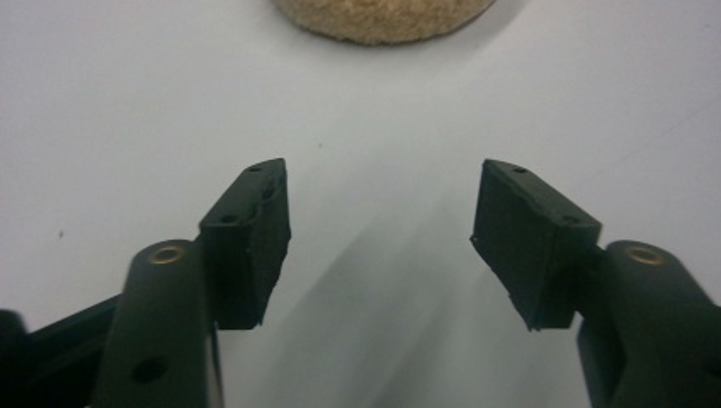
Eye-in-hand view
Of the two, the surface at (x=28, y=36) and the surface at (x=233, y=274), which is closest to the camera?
the surface at (x=233, y=274)
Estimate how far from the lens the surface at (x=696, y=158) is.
0.134 meters
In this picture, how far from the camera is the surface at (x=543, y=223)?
0.075 meters
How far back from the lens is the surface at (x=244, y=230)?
0.069 meters
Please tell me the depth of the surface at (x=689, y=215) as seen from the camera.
0.123 meters
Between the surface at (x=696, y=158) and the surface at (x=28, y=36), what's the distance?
0.316 meters
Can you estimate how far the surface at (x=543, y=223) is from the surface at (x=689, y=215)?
0.088 meters
